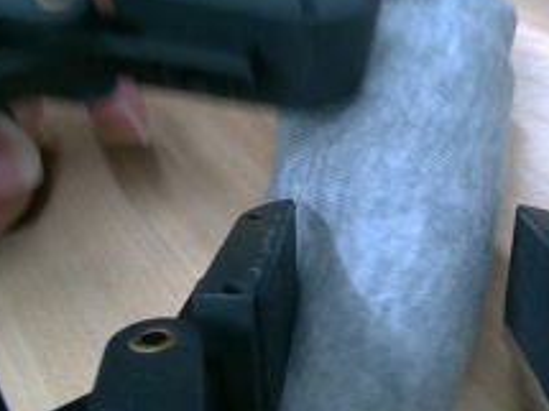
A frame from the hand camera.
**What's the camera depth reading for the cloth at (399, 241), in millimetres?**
83 millimeters

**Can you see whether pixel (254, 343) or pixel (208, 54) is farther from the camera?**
Pixel (208, 54)

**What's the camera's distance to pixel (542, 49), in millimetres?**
122 millimeters

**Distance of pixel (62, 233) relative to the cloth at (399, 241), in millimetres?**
121 millimeters

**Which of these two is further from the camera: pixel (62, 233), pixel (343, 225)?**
Pixel (62, 233)

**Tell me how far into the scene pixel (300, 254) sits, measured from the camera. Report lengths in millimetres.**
91 millimeters

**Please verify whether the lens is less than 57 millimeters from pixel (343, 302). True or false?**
False

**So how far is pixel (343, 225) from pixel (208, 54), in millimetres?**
36 millimeters

